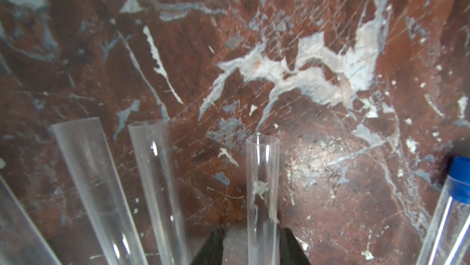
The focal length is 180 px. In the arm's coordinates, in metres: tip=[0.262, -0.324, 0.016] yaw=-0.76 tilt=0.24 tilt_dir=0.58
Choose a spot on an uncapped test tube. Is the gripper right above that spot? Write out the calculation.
Uncapped test tube: at (262, 200)
Where the gripper would land: (250, 231)
Gap right in the image ~ 0.007 m
Gap up in the image ~ 0.019 m
Image right, in the arm's axes = (cos(yaw), sin(yaw)) = (cos(-0.76), sin(-0.76)) = (0.725, -0.689)
Image up, in the arm's axes = (-sin(yaw), cos(yaw)) = (0.689, 0.725)
Move = gap right * image right + gap up * image up = 0.007 * (0.725, -0.689) + 0.019 * (0.689, 0.725) = (0.018, 0.009) m
Target = tip + move = (0.262, -0.324) + (0.018, 0.009) = (0.280, -0.315) m
Length of the move = sqrt(0.018**2 + 0.009**2) = 0.02012 m
Lined up (within 0.02 m)? 0.02012 >= 0.02, so no
